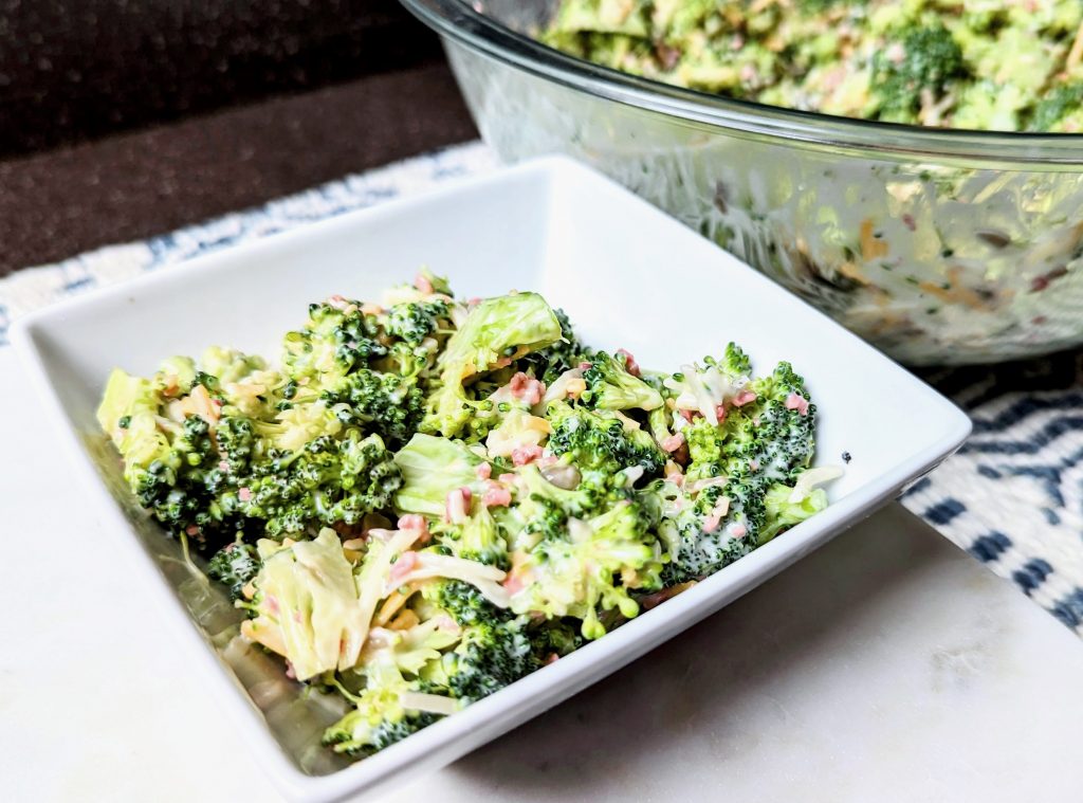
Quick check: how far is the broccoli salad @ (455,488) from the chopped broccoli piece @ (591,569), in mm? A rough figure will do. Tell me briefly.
They're about 32 mm apart.
